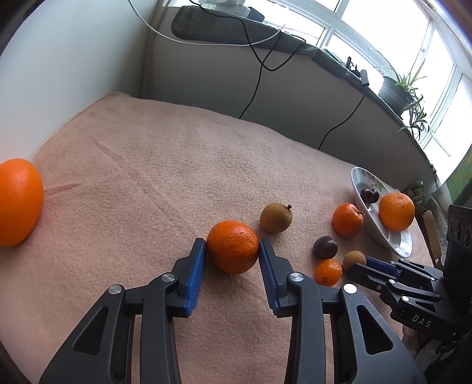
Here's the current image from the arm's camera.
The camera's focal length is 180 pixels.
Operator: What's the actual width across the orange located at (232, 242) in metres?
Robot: 0.033 m.
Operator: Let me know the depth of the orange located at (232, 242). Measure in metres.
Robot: 0.108 m.
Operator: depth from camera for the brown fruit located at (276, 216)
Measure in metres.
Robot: 0.147 m.
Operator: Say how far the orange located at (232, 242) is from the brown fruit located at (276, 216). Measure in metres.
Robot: 0.054 m.
